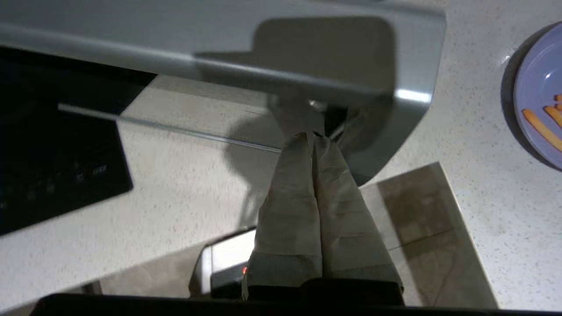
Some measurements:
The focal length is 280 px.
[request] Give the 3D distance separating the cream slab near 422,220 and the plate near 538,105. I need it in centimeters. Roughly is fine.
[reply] 20
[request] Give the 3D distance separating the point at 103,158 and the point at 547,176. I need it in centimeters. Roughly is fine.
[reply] 58
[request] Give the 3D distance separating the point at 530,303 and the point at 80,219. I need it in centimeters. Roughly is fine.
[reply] 60
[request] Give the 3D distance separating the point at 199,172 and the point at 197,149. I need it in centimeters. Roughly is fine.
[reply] 3
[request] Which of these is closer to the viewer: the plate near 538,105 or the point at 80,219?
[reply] plate near 538,105
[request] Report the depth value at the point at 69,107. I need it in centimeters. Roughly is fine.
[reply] 40
